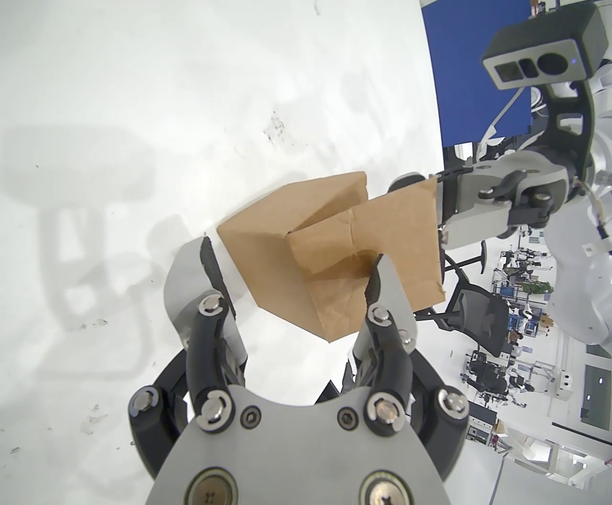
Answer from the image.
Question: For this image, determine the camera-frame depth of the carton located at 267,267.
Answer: 0.15 m.

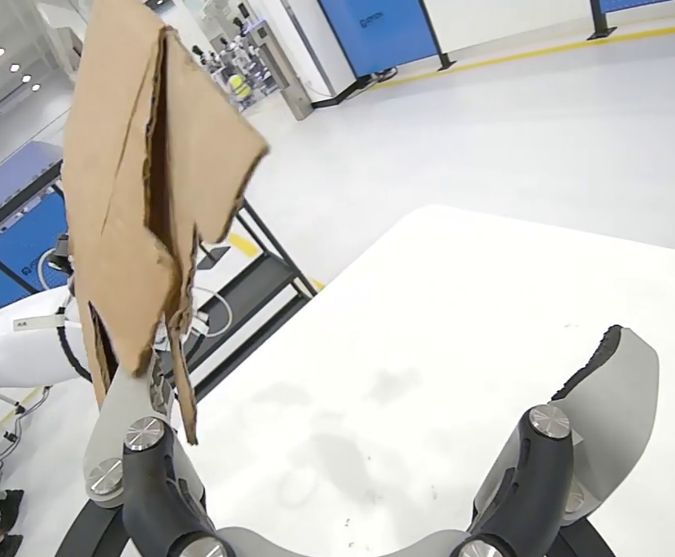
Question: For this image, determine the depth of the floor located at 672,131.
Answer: 1.52 m.

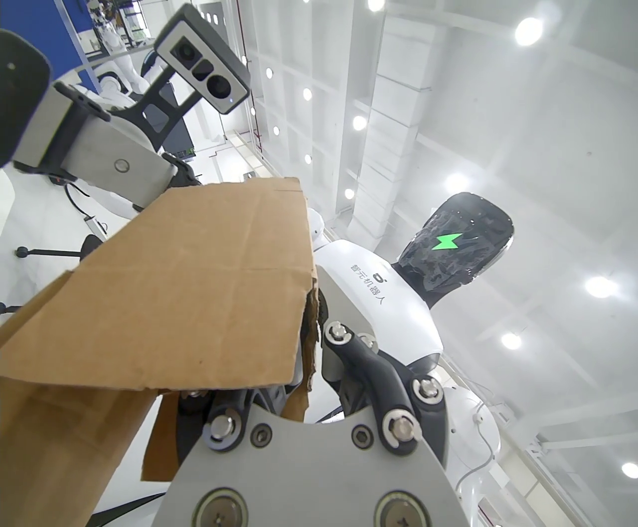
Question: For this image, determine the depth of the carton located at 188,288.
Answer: 0.07 m.

